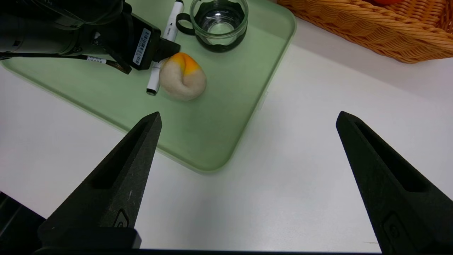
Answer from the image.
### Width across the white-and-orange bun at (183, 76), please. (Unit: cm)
5.7 cm wide.

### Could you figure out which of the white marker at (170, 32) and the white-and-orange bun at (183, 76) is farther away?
That's the white marker.

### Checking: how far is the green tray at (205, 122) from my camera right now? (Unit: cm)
I'd say 31.4 cm.

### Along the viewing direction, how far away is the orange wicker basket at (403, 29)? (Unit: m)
Somewhere near 0.244 m.

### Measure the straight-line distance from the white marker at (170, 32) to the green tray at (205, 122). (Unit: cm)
It comes to 14.6 cm.

